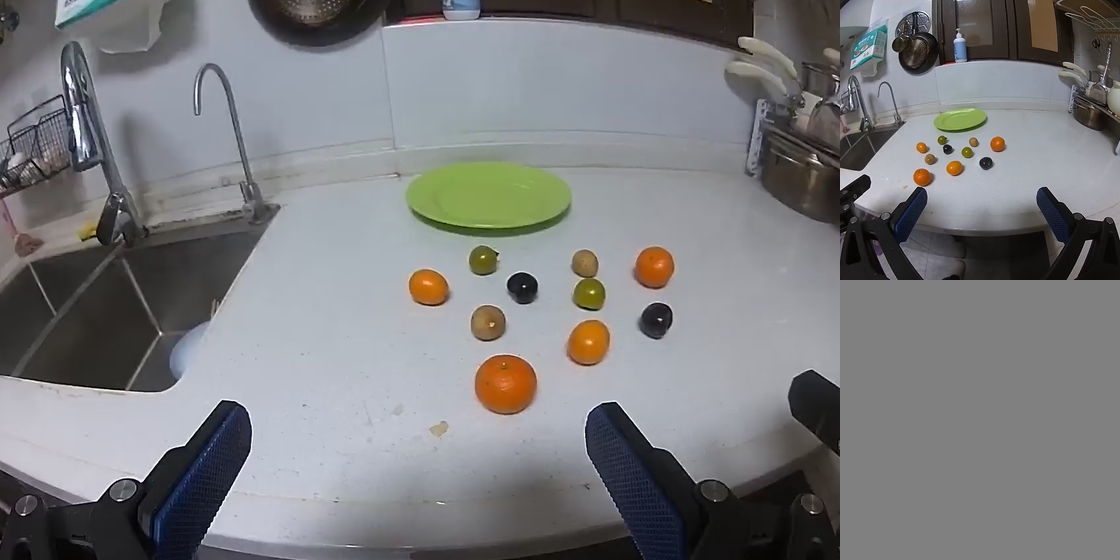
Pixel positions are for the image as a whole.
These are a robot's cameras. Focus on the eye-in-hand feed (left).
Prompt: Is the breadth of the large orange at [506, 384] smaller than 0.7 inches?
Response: no

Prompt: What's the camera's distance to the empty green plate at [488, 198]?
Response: around 21 inches

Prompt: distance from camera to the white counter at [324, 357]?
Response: around 13 inches

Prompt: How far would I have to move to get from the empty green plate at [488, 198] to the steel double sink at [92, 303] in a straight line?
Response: around 26 inches

